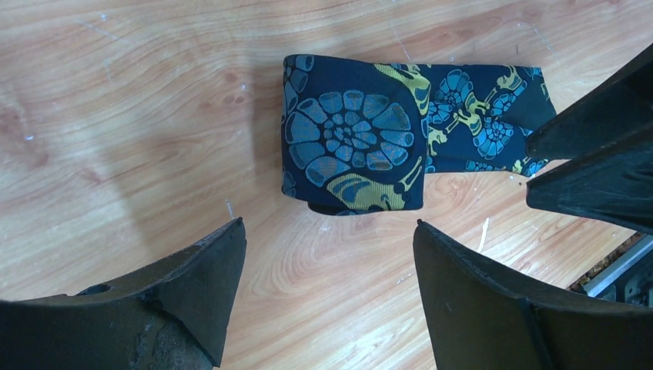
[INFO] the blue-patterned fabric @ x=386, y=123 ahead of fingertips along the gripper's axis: 1.3 inches.
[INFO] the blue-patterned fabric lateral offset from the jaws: Right: 1.0 inches.
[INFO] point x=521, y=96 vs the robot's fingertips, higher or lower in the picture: Higher.
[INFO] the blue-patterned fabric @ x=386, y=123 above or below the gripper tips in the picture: Above.
